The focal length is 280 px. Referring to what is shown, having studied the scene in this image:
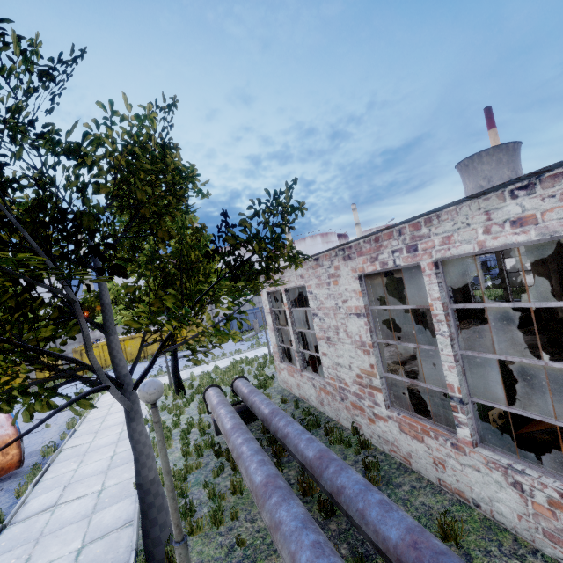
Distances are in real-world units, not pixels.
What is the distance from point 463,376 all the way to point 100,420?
14765mm

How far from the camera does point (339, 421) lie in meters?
8.45

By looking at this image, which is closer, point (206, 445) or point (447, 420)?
point (447, 420)

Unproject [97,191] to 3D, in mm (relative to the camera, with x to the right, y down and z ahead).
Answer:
(-1917, -938, 2928)

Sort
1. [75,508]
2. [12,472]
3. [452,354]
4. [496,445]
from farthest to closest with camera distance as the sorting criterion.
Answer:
[12,472] > [75,508] > [496,445] > [452,354]

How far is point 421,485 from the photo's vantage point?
5.50 metres

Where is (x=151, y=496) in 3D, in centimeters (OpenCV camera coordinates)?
(-228, 379, 496)

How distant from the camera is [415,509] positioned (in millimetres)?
4984

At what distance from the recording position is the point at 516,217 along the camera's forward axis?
138 inches

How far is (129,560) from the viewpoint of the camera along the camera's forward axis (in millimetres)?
4969

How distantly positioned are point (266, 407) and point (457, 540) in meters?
4.49

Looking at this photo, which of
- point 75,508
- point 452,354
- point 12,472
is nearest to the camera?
point 452,354

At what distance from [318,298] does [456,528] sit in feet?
17.6

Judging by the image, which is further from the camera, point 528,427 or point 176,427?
point 176,427

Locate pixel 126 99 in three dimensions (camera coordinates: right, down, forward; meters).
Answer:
(-2.56, -2.99, 4.64)

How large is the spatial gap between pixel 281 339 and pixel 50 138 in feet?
33.6

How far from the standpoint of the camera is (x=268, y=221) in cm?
532

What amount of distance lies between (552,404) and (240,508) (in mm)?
6395

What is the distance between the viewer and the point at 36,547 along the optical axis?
5930mm

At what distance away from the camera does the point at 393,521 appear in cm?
341

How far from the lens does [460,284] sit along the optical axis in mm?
17031

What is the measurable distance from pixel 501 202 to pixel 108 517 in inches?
379

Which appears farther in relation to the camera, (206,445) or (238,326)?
(206,445)
